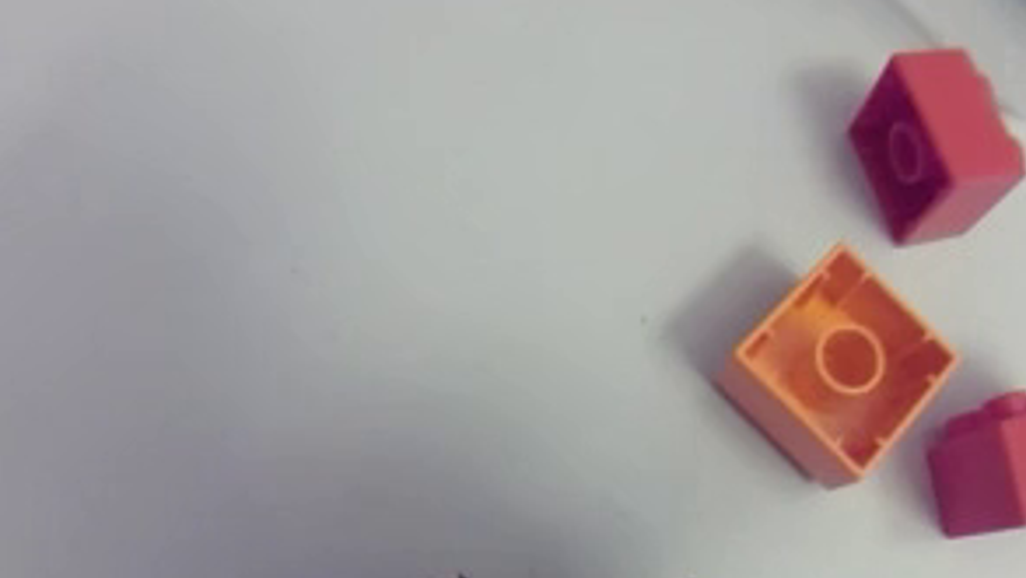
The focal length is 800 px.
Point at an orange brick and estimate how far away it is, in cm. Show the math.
Pixel: (835, 373)
Edge pixels: (773, 308), (897, 432)
Size in the image = sqrt((897 - 773)**2 + (432 - 308)**2) = 175 px
Physical size ~ 3.2 cm
Distance = focal length * physical size / size in the image = 800 * 3.2 / 175 = 14.6 cm
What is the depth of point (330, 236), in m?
0.163
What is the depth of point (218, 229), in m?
0.163
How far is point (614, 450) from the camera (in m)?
0.154
